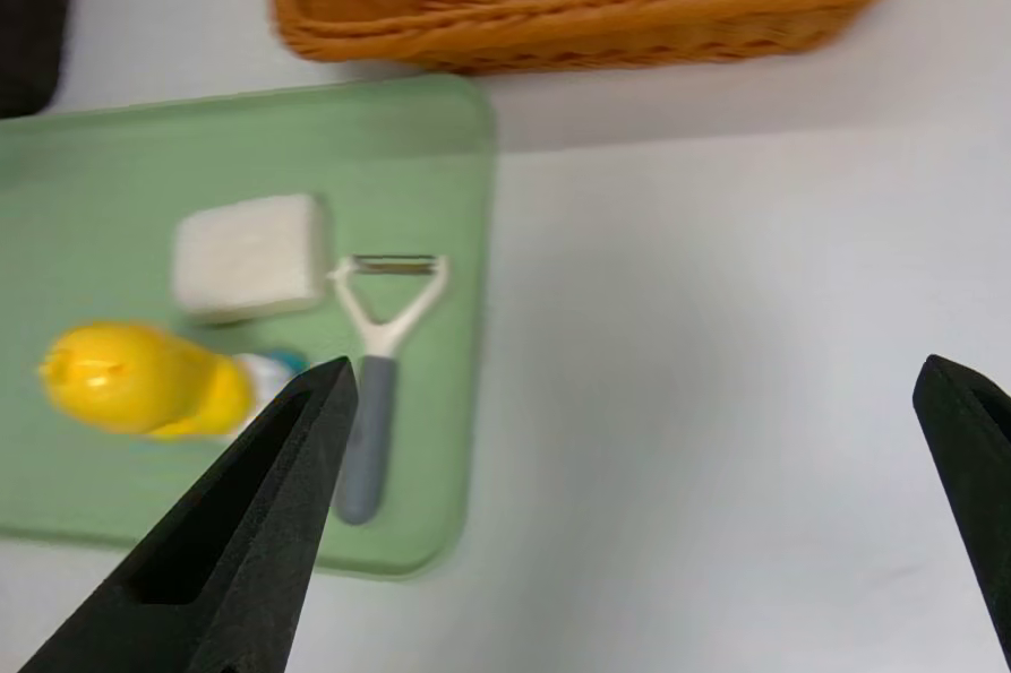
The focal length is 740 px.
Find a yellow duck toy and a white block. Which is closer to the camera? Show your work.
Yellow duck toy: at (134, 380), depth ≈ 30.2 cm
White block: at (249, 258), depth ≈ 38.8 cm
Comparison: 30.2 < 38.8
Answer: yellow duck toy
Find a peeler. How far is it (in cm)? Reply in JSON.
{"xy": [365, 462], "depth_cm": 36.5}
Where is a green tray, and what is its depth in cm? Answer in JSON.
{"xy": [78, 184], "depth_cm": 46.4}
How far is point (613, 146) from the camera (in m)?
0.375
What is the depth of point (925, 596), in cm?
30.8
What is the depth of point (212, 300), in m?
0.393
